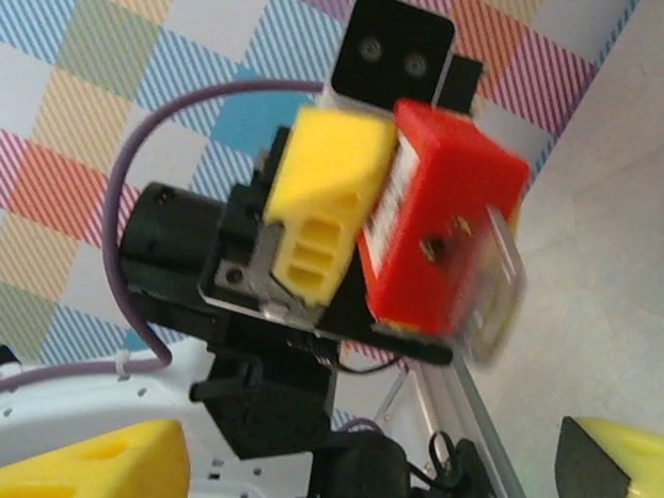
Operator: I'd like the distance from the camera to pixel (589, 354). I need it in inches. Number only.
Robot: 16.2
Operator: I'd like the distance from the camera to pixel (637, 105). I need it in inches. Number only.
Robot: 18.9
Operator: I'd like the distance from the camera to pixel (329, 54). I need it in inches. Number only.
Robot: 23.9
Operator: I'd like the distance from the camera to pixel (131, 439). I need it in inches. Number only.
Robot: 3.3
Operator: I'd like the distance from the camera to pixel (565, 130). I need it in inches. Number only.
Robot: 23.0
